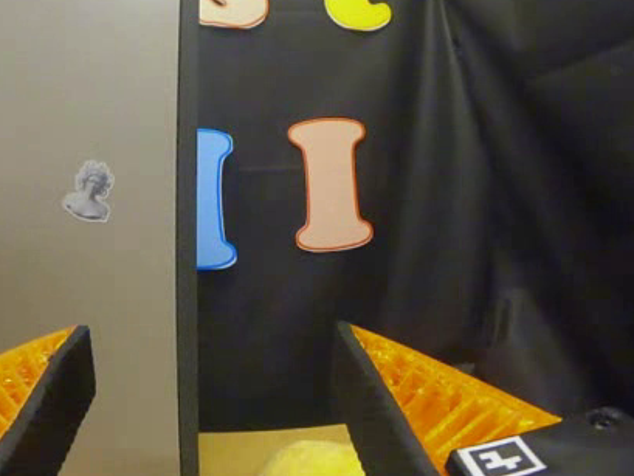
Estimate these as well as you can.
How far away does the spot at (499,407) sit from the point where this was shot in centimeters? 10.9 centimeters
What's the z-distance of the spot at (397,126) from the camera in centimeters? 112.4 centimeters
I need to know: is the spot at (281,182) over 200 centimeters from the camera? no
